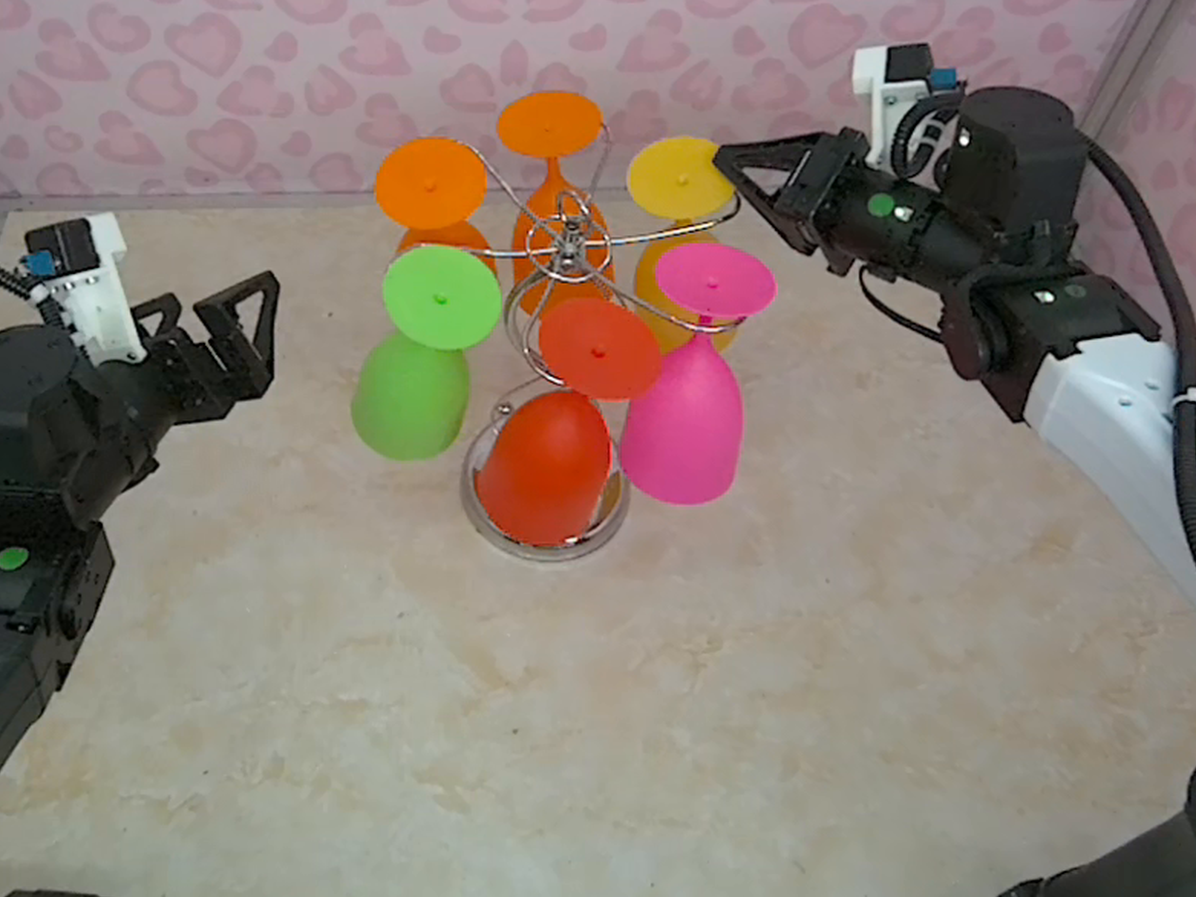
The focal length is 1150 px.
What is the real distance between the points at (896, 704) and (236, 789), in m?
0.507
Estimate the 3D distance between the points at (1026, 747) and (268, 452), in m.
0.656
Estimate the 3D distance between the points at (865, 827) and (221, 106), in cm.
85.9
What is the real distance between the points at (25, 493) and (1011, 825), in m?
0.729
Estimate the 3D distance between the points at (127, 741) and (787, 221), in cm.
61.6
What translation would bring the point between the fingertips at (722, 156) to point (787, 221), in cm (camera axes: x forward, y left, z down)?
-8.0, -2.2, 4.9
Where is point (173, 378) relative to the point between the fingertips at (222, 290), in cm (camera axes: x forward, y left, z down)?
-8.7, 1.2, 5.4
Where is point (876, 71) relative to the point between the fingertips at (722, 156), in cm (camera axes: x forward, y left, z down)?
-4.9, -8.8, -4.9
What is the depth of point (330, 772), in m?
0.856
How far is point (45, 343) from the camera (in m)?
0.592
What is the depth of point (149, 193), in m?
1.260
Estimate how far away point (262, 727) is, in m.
0.878
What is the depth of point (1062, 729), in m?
0.876
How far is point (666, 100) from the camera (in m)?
1.176
